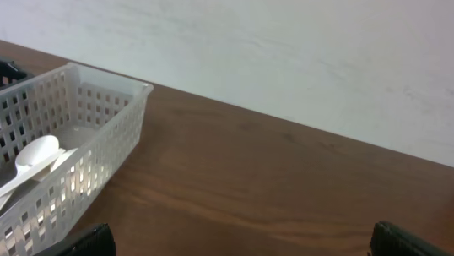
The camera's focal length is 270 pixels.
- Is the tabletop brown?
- Yes, it's brown.
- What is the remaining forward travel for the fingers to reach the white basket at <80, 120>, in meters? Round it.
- 0.30 m
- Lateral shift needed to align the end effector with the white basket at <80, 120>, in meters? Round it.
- left 0.23 m
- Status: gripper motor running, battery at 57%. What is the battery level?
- 57%
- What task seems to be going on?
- The gripper seems to be putting items into a basket or taking them out.
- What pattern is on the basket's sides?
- Rows of small holes
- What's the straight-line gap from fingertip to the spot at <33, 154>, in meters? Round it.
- 0.32 m
